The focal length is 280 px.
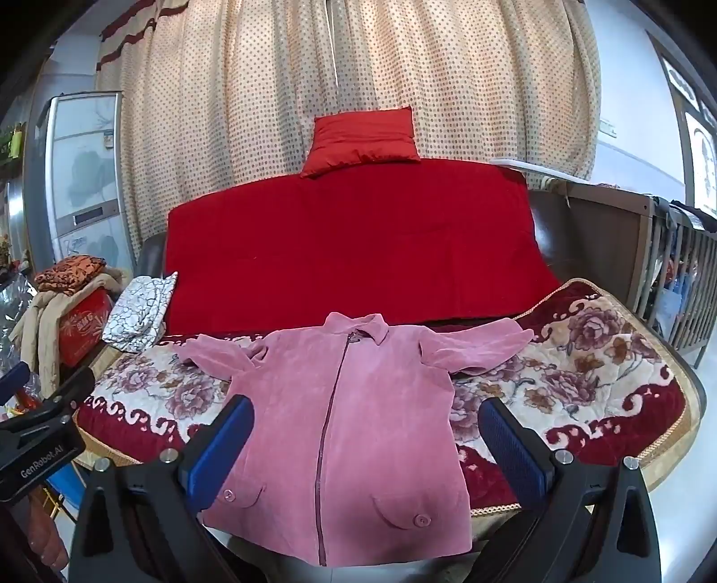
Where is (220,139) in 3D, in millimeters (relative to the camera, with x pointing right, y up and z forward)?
(-661, 810, 949)

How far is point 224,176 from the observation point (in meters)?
1.037

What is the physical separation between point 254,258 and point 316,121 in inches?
25.92

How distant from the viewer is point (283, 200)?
93.4 centimetres

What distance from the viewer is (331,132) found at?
3.190 feet

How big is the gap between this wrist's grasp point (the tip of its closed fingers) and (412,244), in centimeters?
78.2

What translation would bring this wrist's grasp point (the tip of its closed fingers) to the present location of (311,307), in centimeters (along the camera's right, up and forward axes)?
(-16.8, 6.3, 74.0)

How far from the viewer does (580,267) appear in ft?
2.503

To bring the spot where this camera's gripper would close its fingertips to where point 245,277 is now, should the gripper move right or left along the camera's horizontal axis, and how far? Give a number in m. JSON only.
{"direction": "left", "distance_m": 0.426}

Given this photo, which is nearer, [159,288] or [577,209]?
[577,209]

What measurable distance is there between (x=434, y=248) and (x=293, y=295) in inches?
18.91

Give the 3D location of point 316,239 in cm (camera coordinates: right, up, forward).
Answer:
(-16.0, 25.9, 89.7)

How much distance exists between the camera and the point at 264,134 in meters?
0.964

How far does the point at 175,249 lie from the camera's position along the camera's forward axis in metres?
0.989

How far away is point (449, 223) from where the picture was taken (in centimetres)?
84.7

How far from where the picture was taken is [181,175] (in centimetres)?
100.5

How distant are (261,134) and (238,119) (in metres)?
0.147

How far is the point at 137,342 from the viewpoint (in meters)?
0.781

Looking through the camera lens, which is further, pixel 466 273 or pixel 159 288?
pixel 159 288

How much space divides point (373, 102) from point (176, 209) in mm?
1041

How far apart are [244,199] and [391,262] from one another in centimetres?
65.4

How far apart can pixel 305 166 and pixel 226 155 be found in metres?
0.422

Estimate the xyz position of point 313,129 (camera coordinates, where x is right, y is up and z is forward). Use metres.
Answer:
(-0.221, 0.805, 0.982)
